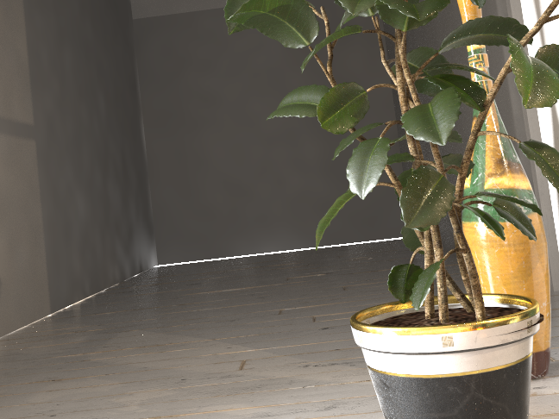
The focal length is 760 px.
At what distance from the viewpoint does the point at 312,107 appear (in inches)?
64.0

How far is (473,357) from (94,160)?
5.05 meters

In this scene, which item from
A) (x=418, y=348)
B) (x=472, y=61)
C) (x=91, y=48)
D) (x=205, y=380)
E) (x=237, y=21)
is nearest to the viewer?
(x=418, y=348)

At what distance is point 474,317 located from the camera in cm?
149

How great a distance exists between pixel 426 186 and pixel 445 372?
12.7 inches

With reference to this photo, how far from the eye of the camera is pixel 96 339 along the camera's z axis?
358cm

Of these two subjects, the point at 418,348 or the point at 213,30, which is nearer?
the point at 418,348

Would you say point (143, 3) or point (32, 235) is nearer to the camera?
point (32, 235)

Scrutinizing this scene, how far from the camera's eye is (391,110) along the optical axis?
7.88m

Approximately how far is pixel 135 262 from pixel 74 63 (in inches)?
82.7

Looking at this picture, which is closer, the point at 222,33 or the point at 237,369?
the point at 237,369

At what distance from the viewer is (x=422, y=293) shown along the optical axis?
4.58 ft

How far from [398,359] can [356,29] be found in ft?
2.04

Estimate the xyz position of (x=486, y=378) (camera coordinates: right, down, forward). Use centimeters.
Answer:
(36, 29, 136)

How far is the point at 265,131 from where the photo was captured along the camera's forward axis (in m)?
7.94

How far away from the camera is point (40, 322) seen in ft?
14.6

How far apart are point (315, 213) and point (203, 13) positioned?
95.6 inches

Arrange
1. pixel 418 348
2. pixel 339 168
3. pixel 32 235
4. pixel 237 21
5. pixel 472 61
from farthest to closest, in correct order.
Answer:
1. pixel 339 168
2. pixel 32 235
3. pixel 472 61
4. pixel 237 21
5. pixel 418 348

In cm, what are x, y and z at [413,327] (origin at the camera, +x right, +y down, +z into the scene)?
(23, 20, 136)

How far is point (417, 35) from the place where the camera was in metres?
5.76

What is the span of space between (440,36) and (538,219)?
3.10 meters

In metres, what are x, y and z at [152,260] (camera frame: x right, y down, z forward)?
(-1.28, 0.51, 7.77)

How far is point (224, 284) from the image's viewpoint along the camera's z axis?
5368mm
